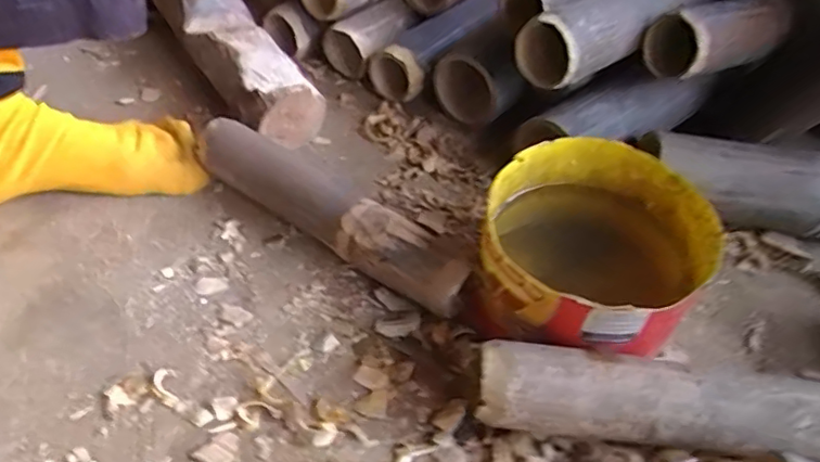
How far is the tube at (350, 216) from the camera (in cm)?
49.3
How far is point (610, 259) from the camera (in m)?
0.39
